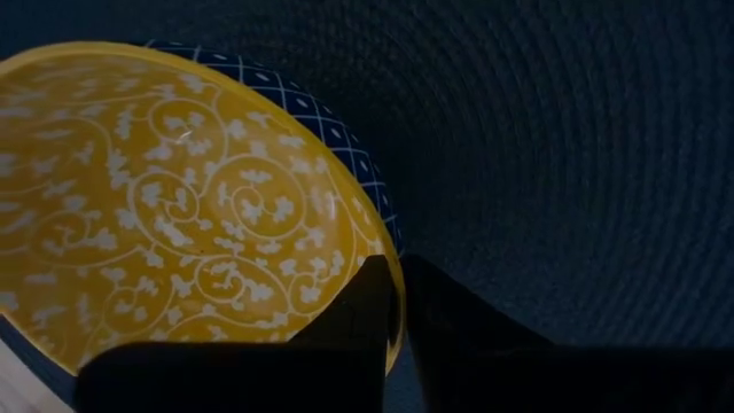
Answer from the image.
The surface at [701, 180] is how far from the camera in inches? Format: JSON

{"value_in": 4.9}

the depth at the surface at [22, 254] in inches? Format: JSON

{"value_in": 4.6}

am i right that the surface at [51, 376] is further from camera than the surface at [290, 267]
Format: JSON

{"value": true}

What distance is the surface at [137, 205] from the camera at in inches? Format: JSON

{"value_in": 5.3}

